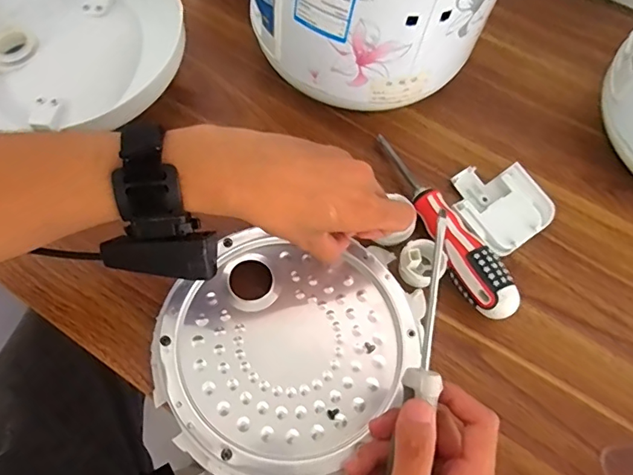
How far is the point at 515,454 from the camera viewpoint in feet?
1.124

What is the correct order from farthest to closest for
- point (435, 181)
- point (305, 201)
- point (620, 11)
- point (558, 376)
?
point (620, 11) > point (435, 181) > point (558, 376) > point (305, 201)

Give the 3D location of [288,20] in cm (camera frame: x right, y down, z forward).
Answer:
(-2.3, -16.6, 37.8)

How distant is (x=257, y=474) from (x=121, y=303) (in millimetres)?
166

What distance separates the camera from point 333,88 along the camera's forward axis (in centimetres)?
41.1

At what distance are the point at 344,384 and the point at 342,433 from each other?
1.28 inches

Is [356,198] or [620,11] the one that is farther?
[620,11]

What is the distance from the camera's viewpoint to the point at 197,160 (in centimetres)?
26.7

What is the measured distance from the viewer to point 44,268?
36.6 cm

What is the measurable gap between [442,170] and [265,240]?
176mm

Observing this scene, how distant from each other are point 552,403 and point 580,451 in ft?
0.115

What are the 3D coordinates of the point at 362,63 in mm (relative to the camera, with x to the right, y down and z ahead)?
(34, -134, 382)

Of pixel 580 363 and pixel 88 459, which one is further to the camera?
pixel 88 459

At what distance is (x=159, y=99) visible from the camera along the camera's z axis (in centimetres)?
39.4

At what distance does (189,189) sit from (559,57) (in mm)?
441

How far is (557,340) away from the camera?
15.03 inches

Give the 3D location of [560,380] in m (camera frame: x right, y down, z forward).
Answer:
(0.180, 0.107, 0.368)

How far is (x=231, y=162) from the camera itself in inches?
10.50

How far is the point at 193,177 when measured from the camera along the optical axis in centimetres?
26.2

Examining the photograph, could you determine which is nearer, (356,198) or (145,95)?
(356,198)

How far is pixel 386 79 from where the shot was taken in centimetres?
39.9

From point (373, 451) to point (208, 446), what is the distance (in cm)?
10.7

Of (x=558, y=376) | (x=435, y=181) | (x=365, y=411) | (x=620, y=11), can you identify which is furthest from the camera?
(x=620, y=11)
